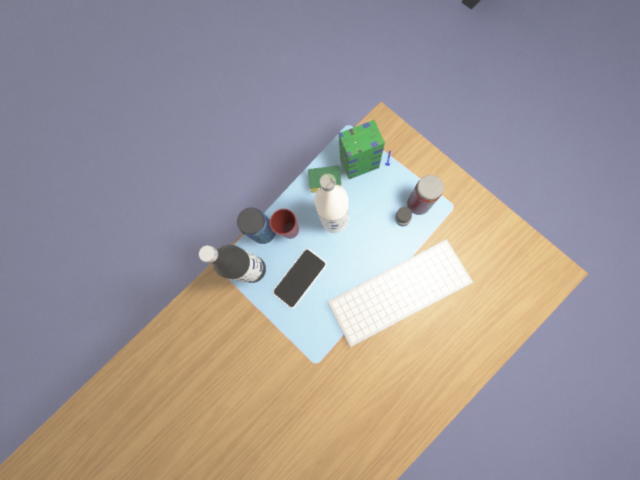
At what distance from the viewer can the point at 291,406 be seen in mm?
836

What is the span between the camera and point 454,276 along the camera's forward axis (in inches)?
33.19

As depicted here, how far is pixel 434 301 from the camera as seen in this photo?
839 millimetres

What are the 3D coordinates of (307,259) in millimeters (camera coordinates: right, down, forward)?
(-34, 53, 894)

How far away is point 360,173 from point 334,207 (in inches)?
10.18

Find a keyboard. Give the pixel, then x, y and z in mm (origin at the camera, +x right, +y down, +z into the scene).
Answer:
(399, 292), at (207, 137, 851)

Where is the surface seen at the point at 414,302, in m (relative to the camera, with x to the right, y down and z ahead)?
(0.243, 0.161, 0.841)

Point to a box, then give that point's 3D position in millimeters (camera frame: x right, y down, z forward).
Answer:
[361,149], at (100, -218, 787)

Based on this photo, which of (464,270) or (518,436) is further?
(518,436)

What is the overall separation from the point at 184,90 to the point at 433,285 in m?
1.635

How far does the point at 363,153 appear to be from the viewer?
799mm

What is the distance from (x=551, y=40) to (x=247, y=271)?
6.186 feet

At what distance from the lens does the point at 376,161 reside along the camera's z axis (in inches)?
34.54

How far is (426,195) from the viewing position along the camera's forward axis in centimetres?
76.2

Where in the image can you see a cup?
(284, 223)

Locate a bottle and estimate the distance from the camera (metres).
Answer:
(234, 263), 0.697 metres

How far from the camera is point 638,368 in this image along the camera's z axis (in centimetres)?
131.0

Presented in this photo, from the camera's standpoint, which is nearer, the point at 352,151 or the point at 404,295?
the point at 352,151

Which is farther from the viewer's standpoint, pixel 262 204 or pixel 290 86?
pixel 290 86

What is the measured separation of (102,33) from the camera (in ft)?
6.105

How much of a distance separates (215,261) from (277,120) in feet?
3.974
